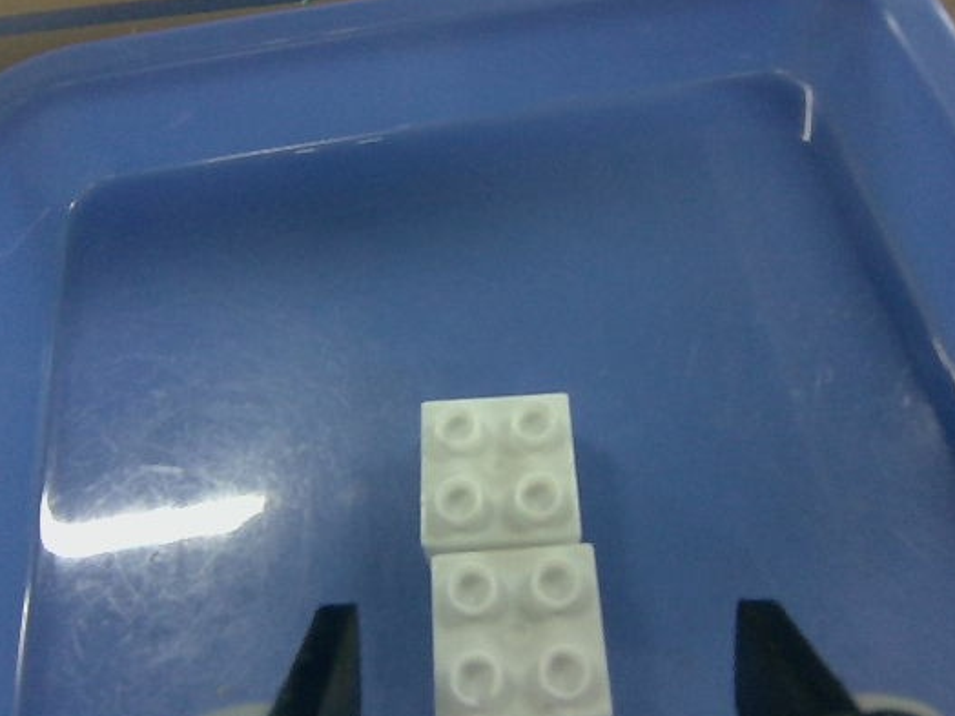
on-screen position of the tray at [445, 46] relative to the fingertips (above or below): Above
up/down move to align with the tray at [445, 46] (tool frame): 5 in up
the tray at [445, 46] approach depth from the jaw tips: 4 in
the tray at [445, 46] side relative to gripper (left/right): Left
